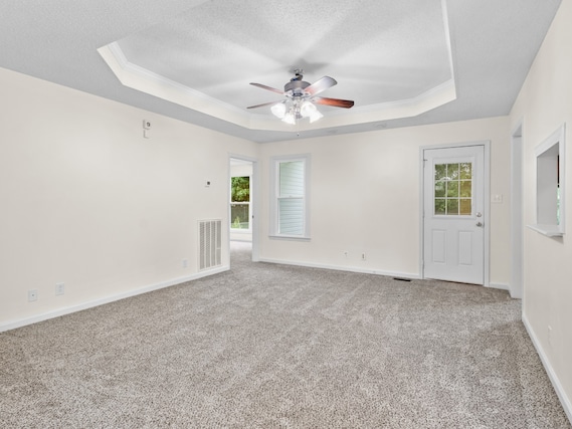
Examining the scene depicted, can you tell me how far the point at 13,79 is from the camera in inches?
118

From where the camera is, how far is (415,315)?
10.9 ft

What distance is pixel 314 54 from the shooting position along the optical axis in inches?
121

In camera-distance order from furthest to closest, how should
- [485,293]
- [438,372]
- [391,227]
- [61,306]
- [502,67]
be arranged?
[391,227]
[485,293]
[61,306]
[502,67]
[438,372]

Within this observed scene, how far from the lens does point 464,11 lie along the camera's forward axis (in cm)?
199

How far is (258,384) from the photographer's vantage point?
2070mm

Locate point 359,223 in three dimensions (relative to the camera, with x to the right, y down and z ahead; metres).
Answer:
(1.24, 0.15, 5.41)

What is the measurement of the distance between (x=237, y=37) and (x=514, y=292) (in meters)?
4.27

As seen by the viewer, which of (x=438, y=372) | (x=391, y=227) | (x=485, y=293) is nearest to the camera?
(x=438, y=372)

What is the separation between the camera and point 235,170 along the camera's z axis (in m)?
9.89

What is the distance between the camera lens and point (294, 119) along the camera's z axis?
11.9ft

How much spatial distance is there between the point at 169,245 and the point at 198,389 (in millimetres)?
2873

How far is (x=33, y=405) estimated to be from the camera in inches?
73.3

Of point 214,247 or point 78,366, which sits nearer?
point 78,366

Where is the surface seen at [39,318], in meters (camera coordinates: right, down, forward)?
(-2.43, 1.03, 3.19)

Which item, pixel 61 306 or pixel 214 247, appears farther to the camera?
pixel 214 247

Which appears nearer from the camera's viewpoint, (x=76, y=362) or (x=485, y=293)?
(x=76, y=362)

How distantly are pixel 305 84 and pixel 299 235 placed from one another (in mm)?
3274

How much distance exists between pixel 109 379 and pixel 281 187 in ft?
15.1

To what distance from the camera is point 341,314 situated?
132 inches

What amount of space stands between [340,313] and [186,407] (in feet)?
6.34

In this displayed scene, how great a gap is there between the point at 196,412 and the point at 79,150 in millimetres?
3063

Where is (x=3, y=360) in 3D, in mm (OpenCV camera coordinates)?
(-2094, 1081, 2398)
